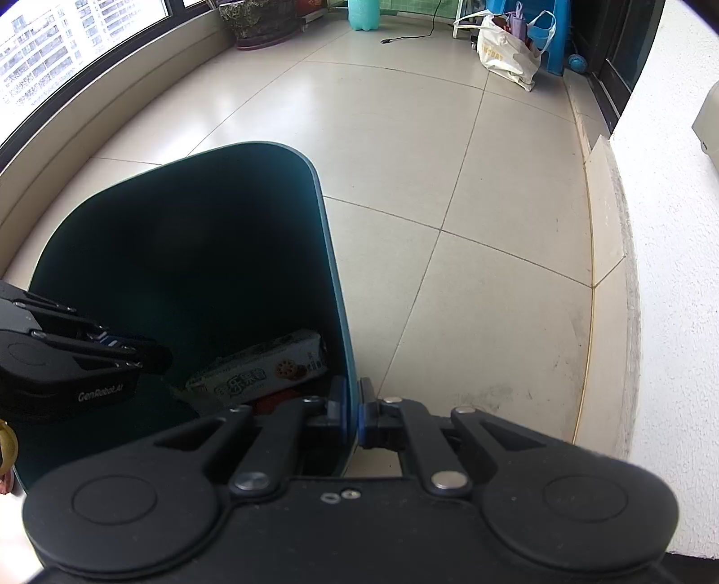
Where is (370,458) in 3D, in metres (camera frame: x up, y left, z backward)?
(-0.178, -0.015, -0.363)

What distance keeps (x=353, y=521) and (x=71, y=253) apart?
26.1 cm

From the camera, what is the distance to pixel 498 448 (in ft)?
0.224

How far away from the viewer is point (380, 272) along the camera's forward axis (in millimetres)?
487

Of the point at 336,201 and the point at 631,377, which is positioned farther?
the point at 336,201

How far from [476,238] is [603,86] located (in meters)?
0.900

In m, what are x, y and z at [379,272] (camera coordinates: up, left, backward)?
(0.047, -0.031, -0.486)

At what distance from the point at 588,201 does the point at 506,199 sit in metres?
0.202

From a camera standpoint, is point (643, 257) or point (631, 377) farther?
point (643, 257)

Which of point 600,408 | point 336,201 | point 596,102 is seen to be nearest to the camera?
point 600,408

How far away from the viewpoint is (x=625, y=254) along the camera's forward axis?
0.366 meters

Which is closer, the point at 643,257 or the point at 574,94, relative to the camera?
the point at 643,257

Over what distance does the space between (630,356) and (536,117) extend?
2.303 ft

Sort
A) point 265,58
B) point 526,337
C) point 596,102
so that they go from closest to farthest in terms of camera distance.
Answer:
1. point 526,337
2. point 596,102
3. point 265,58

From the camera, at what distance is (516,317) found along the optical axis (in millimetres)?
442

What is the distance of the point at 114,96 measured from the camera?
0.714 m

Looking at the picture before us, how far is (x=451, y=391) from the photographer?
1.314ft

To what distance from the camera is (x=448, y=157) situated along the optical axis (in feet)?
1.984

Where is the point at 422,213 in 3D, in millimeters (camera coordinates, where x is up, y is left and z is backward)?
(151, -106, -536)

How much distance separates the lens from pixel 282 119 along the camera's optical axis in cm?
69.3

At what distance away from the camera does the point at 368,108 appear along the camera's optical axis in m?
0.700

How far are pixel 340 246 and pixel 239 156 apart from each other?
0.330 metres

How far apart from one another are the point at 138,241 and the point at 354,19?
1347 millimetres
